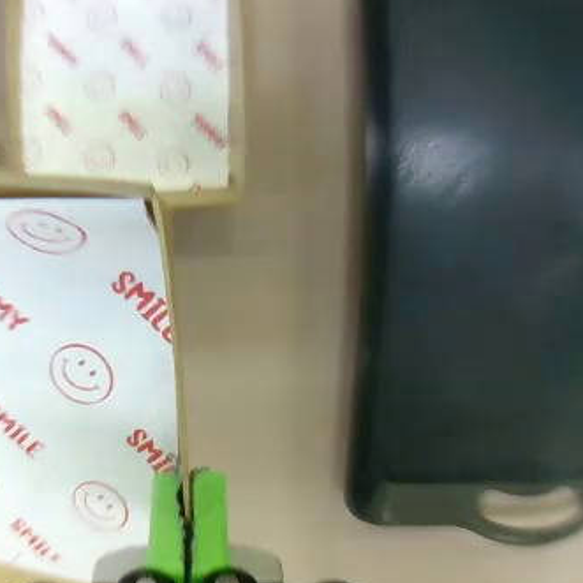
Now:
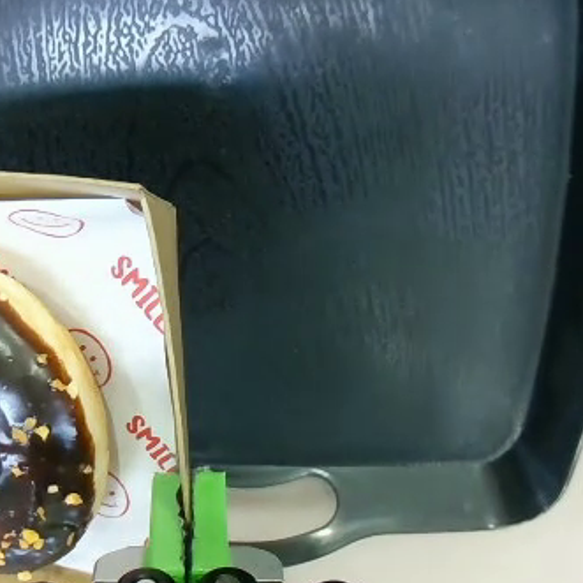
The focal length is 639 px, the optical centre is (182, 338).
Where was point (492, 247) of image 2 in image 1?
out of view
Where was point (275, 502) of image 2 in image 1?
[544, 503]
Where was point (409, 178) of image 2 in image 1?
out of view
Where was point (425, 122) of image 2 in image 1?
out of view
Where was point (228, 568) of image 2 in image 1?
on the gripper
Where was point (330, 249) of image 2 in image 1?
out of view
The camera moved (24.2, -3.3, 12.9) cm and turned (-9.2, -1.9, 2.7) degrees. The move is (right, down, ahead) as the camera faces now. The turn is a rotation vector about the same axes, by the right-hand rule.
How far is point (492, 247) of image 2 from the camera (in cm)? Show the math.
Same point in image 1: out of view, so can't triangulate
Estimated depth ≈ 21.3 cm
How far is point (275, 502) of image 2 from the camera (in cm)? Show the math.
Same point in image 1: (544, 503)
Lens distortion: too large to triangulate
Estimated depth ≈ 28.3 cm
